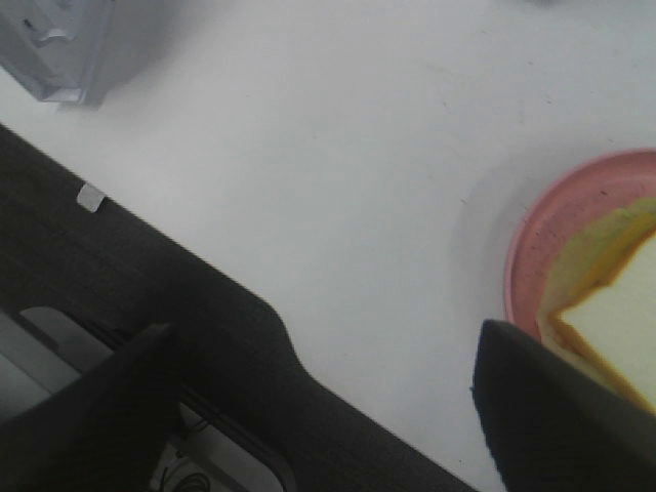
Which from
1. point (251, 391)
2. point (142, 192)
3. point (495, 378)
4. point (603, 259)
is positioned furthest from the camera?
point (251, 391)

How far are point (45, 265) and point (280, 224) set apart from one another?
1.162 meters

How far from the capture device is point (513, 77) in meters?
0.402

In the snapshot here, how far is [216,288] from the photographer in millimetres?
1261

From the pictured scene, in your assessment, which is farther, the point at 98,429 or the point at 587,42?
the point at 587,42

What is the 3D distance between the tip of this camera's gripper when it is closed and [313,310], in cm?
23.7

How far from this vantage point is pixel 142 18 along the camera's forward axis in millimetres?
438

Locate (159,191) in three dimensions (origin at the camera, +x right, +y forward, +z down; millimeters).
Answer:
(-128, 389, -27)

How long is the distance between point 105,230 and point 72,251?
95mm

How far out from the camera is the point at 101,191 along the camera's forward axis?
1.291 feet

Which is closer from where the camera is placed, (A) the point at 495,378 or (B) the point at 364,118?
(A) the point at 495,378

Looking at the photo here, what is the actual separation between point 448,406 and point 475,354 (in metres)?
0.038

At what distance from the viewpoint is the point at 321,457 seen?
1127 millimetres

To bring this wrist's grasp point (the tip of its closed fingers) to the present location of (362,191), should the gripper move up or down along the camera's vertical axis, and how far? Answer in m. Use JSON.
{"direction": "up", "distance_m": 0.057}

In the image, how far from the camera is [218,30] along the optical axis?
1.410 ft

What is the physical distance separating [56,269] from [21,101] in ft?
3.311

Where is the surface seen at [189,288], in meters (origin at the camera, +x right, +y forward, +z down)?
(-0.343, 1.267, 0.154)

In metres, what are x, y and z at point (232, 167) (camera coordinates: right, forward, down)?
(-0.073, 0.391, -0.045)

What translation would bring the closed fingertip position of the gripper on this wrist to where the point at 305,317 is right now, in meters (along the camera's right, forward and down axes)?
(-0.016, 0.234, 0.032)

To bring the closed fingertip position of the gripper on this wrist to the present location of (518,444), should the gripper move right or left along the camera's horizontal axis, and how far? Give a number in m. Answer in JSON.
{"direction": "right", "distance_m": 0.037}

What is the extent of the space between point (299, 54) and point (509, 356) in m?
0.361

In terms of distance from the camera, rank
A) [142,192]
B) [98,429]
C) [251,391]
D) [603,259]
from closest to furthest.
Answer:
[98,429] → [603,259] → [142,192] → [251,391]

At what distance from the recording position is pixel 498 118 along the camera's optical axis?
15.44 inches

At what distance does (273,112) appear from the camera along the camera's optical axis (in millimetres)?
403

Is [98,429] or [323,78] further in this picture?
[323,78]

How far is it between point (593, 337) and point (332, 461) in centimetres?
95.4

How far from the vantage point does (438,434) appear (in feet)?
1.076
